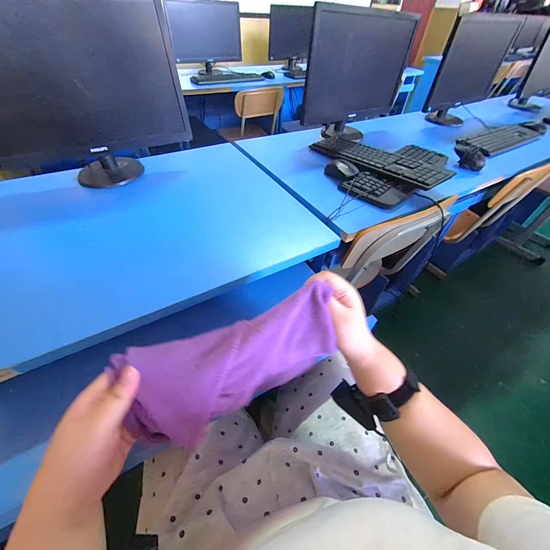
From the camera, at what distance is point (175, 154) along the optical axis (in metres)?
0.732

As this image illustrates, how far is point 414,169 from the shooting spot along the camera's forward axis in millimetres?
663

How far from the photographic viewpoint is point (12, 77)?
0.483m

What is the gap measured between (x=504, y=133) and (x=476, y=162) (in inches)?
16.62

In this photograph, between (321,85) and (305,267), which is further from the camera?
(321,85)

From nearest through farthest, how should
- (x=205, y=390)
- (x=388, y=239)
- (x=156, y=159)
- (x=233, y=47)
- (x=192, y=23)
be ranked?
(x=205, y=390), (x=388, y=239), (x=156, y=159), (x=192, y=23), (x=233, y=47)

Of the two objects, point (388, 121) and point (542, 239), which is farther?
point (542, 239)

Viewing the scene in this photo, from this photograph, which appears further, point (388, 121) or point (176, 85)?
point (388, 121)

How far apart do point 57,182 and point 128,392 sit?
2.119ft

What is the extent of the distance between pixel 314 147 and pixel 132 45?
0.534 meters

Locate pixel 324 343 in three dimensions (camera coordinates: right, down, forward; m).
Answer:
(0.061, 0.084, 0.306)

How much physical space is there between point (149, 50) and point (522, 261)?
2.248m

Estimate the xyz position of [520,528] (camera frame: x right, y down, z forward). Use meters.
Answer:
(0.213, 0.220, 0.216)

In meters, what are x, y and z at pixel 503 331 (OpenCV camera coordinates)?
(1.175, 0.289, 1.284)

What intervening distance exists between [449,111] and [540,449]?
1.646 meters

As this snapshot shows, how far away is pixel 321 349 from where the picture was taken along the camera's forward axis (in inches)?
12.28

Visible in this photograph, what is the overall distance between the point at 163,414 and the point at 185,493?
234 millimetres

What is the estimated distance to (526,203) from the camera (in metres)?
1.613

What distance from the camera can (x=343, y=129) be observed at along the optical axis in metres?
0.969

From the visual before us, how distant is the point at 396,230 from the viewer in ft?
1.880

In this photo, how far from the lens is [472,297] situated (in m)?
1.437

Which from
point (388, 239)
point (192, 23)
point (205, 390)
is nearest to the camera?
point (205, 390)

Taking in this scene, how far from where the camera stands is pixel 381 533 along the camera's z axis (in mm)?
203
